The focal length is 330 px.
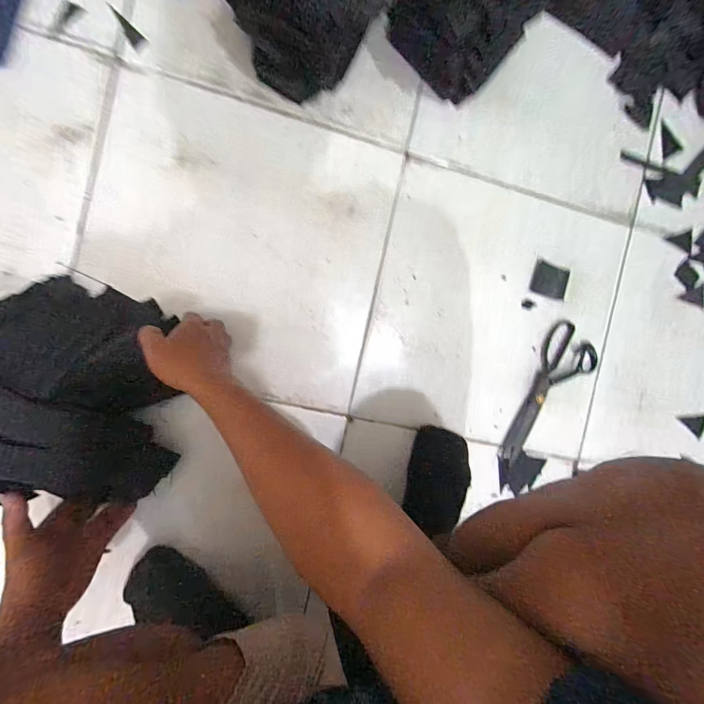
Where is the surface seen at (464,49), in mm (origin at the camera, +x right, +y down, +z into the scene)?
(149, -399, 439)

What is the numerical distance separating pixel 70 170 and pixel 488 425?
67.5 cm

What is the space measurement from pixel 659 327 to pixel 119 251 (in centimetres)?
83.8

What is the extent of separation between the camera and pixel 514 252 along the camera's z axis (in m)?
0.510

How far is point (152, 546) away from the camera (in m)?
0.456

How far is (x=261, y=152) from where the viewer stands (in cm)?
45.8

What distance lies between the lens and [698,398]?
1.967 feet

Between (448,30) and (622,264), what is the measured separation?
1.426ft

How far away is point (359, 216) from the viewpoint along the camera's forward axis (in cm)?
47.7

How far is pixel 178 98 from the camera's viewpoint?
1.431 feet

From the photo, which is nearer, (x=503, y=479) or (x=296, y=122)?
(x=296, y=122)

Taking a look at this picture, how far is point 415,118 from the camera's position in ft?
1.587

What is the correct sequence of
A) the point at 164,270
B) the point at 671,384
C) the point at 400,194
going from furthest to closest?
the point at 671,384
the point at 400,194
the point at 164,270

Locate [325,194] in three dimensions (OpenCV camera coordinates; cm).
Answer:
(-3.7, -22.1, 46.8)

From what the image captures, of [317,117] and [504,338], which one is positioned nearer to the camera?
[317,117]

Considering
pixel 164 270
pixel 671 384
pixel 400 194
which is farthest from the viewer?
pixel 671 384

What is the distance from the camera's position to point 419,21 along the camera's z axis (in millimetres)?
439

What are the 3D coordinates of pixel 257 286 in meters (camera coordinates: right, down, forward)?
(-0.131, -0.090, 0.459)

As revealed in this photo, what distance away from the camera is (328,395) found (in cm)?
48.8

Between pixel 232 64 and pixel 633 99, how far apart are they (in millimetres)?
606

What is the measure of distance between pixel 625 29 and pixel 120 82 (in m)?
0.726

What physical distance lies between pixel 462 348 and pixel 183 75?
53.2 centimetres
